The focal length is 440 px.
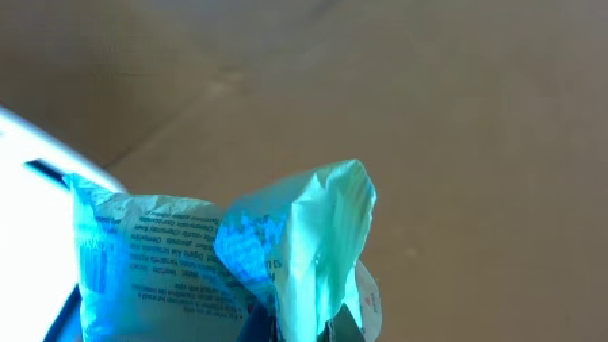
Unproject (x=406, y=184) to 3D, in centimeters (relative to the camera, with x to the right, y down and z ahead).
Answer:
(6.4, 0.8, 27.4)

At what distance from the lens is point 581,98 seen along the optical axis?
215 millimetres

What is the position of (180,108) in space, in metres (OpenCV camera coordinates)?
(-0.066, -0.033, 0.234)

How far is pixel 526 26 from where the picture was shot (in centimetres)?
18.8

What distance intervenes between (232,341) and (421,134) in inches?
6.77

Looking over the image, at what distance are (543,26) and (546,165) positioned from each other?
96 millimetres

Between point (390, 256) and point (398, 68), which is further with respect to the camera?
point (390, 256)

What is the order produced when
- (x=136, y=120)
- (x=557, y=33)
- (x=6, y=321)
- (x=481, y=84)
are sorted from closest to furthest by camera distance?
(x=6, y=321) → (x=557, y=33) → (x=481, y=84) → (x=136, y=120)

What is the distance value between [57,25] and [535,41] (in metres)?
0.216

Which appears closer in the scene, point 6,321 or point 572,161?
point 6,321

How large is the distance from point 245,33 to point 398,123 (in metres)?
0.093

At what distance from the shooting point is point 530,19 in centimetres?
18.6

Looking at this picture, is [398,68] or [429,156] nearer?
[398,68]

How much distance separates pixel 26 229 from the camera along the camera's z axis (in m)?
0.152

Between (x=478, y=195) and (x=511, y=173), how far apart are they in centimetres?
2.5

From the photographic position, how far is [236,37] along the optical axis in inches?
7.89

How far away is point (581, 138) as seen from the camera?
23.5 centimetres

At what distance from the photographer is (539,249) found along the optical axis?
320mm

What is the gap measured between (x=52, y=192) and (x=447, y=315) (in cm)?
36.8

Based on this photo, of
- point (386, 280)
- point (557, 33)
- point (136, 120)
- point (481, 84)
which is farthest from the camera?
point (386, 280)

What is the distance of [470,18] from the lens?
0.613 feet

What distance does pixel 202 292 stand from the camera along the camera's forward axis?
0.101 m

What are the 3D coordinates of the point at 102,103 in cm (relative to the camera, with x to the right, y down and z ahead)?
(-10.8, -3.6, 23.4)
